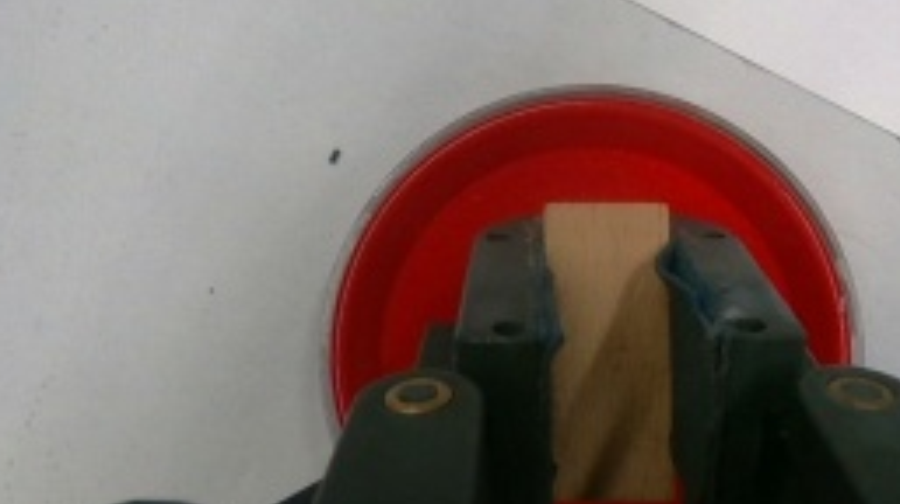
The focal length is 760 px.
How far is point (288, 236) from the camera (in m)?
0.13
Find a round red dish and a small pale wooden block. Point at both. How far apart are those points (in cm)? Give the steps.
Round red dish: pixel (569, 145), depth ≈ 11.3 cm
Small pale wooden block: pixel (604, 236), depth ≈ 9.9 cm
Difference across the image ≈ 1.6 cm
Depth difference = 11.3 − 9.9 = 1.4 cm
Straight-line distance = √(difference across the image² + depth difference²) = √(1.6² + 1.4²) = 2.1 cm
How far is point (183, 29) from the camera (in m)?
0.13
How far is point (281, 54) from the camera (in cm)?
12.8
